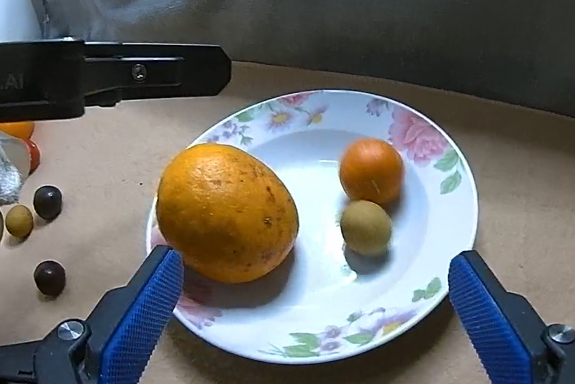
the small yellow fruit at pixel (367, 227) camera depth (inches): 7.2
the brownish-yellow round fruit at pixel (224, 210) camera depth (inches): 6.3
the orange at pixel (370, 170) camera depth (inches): 7.9
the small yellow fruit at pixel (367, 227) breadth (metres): 0.025
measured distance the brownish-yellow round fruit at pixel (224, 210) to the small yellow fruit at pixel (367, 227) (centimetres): 6.9
